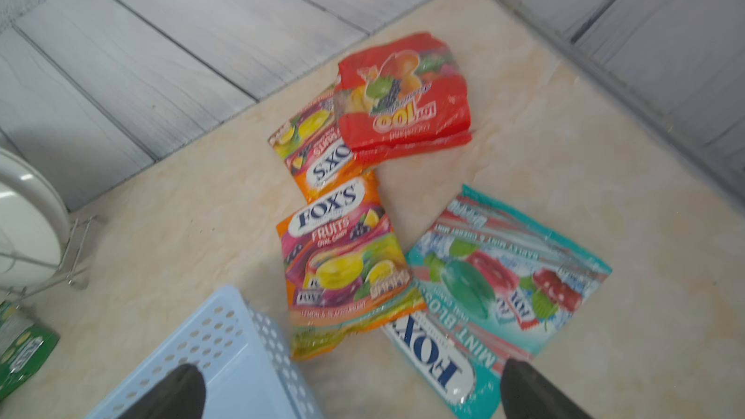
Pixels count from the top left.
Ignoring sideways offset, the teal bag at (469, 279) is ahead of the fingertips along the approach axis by 5.8 inches.
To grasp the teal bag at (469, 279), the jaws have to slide right.
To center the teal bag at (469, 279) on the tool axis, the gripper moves 3.8 inches to the right and 3.8 inches down.
